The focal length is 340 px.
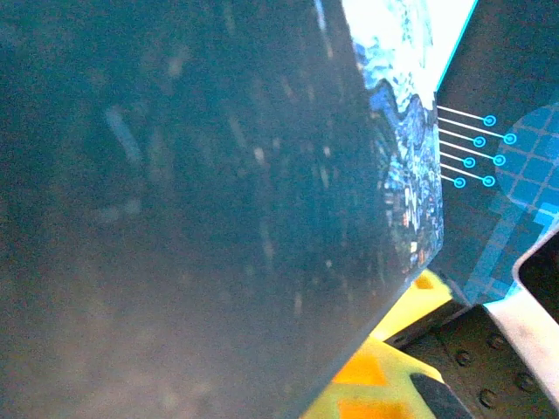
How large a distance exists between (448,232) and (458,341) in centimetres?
49.0

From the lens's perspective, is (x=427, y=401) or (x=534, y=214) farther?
(x=534, y=214)

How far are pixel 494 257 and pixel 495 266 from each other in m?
0.016

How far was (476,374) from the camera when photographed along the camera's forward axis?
0.448ft

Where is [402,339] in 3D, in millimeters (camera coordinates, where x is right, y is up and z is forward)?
(56, -59, 154)

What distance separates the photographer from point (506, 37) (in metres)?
0.548

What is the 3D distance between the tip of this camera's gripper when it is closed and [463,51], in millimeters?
655

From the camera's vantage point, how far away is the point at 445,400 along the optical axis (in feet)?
0.179

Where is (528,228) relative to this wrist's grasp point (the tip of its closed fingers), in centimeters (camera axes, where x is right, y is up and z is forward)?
(39.1, 0.4, 43.6)

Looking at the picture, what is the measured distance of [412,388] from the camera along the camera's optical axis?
57mm

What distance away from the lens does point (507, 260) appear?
0.542 metres

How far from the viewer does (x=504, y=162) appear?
54.7 centimetres

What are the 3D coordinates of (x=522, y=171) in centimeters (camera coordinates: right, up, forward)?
(38.7, 6.0, 53.5)

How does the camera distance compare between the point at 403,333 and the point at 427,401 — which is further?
the point at 403,333

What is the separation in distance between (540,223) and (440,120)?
0.746ft

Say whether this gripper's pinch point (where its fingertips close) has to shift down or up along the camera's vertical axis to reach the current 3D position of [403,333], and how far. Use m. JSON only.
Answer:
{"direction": "down", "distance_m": 0.021}

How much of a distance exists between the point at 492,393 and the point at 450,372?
0.016 meters

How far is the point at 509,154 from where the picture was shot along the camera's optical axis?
1.784 ft

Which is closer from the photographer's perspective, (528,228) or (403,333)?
(403,333)

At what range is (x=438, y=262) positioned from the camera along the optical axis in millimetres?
595

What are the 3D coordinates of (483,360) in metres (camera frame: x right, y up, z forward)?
(0.083, -0.062, 0.136)

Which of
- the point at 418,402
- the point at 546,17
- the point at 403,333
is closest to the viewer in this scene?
the point at 418,402

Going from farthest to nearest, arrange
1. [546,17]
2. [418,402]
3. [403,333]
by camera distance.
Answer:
[546,17]
[403,333]
[418,402]

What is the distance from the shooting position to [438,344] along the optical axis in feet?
0.495

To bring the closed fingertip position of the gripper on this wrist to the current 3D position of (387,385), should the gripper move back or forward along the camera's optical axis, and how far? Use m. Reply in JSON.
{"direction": "back", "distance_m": 0.035}

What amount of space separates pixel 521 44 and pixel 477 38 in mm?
66

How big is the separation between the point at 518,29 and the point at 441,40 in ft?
0.633
